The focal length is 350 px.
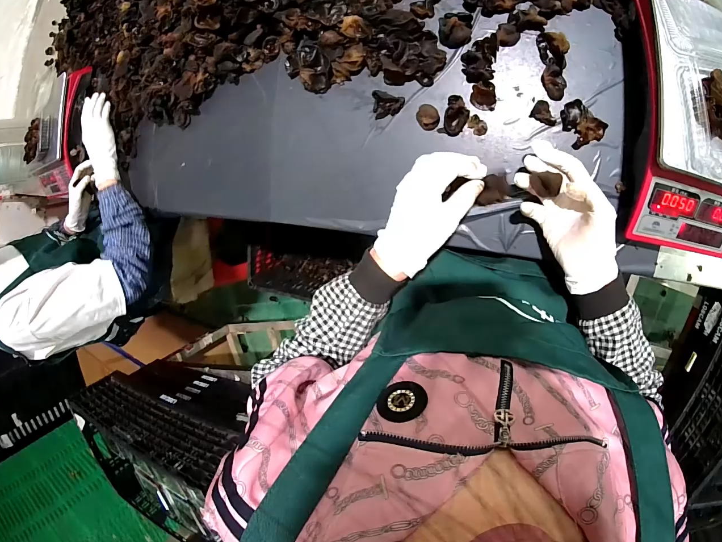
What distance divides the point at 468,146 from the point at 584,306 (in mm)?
231

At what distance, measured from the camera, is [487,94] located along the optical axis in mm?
353

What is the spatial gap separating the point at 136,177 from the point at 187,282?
37.4 cm

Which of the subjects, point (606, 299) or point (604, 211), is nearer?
point (604, 211)

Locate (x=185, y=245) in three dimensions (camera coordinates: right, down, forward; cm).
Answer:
(-48.0, -6.5, 86.7)

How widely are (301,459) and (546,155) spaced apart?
1.190ft

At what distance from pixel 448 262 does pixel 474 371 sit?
0.225 meters

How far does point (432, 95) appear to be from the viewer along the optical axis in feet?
1.245

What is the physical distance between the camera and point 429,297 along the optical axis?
0.423 m

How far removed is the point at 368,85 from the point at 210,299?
1479mm

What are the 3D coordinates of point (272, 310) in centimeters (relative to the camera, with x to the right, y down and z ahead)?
(-39.7, 17.7, 152.4)

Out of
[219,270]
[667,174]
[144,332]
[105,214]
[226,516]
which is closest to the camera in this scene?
[226,516]

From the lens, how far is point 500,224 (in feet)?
1.311

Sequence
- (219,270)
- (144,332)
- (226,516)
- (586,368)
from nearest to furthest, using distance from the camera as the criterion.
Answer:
(226,516)
(586,368)
(219,270)
(144,332)

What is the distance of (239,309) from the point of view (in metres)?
1.598

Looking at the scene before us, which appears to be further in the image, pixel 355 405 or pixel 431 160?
pixel 431 160

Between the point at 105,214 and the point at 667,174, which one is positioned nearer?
the point at 667,174

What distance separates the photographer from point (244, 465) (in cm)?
19.5

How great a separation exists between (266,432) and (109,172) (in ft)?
2.038

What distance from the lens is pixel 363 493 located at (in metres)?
0.162

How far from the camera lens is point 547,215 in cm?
34.3

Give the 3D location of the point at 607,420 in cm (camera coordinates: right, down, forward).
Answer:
(17.8, 11.4, 19.1)

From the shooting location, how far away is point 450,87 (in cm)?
37.0
